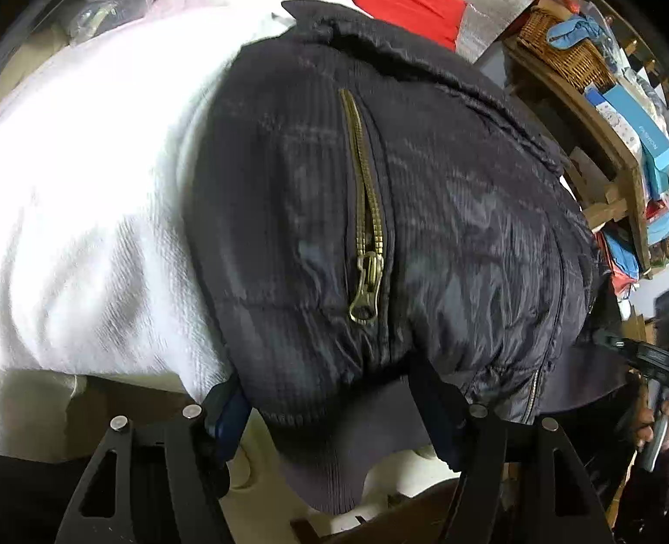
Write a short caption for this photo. Dark jacket held by a robotic gripper
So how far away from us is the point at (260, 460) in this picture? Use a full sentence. Looking through the camera, the point at (260, 460) is about 32.1 cm away.
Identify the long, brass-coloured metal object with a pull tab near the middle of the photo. It is a zipper.
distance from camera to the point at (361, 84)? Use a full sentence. Relative to the camera, the point at (361, 84) sits at a depth of 17.0 cm.
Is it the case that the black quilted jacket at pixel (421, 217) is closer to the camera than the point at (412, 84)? Yes
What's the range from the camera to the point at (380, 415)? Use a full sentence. The distance from the camera to the point at (380, 415) comes out to 11.0 cm.
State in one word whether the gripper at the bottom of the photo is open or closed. Open
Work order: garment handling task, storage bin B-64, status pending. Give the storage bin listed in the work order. The storage bin listed is B-64.
